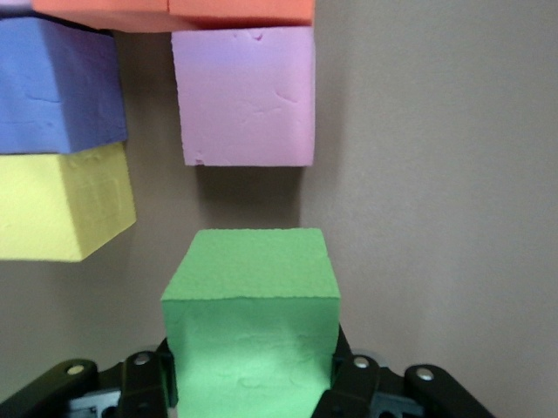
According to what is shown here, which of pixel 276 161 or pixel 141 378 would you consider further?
pixel 276 161

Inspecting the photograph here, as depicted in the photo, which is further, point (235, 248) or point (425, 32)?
point (425, 32)

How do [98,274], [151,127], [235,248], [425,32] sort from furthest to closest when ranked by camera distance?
[98,274] → [151,127] → [425,32] → [235,248]

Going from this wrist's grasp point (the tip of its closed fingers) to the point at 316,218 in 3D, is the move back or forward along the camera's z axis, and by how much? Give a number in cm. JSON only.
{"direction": "forward", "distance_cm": 6.0}

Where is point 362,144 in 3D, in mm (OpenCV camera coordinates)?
(49, -42, 207)

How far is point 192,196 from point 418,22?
0.170 m

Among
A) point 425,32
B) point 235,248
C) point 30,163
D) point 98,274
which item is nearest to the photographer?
point 235,248

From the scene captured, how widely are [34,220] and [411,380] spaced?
0.188 metres

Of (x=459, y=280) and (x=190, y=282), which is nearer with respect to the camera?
(x=190, y=282)

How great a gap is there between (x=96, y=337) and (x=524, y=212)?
12.90 inches

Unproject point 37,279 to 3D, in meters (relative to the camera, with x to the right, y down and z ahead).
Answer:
(-0.190, 0.052, 0.261)

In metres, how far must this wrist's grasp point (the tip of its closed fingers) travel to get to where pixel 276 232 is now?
0.054

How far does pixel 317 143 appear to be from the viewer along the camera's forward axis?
0.209 meters

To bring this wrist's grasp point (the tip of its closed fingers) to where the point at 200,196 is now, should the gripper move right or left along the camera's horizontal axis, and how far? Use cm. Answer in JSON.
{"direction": "left", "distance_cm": 4.4}

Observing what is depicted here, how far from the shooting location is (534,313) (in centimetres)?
23.3

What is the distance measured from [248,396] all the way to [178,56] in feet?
0.471

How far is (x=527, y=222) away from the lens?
21.3cm

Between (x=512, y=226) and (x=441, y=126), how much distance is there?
3.22 inches

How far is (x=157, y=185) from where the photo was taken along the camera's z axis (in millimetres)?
227

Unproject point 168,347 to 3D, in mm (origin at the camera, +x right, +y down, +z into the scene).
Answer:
(-41, 49, 122)

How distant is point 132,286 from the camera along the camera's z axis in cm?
25.5

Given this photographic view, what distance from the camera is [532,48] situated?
0.598 ft

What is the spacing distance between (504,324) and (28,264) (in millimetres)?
355

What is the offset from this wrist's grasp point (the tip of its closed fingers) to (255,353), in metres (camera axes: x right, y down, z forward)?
(0.001, -0.013, -0.047)

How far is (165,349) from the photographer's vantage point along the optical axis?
0.122 m

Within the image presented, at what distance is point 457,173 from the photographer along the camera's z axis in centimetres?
20.7

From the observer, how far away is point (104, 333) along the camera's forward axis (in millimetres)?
272
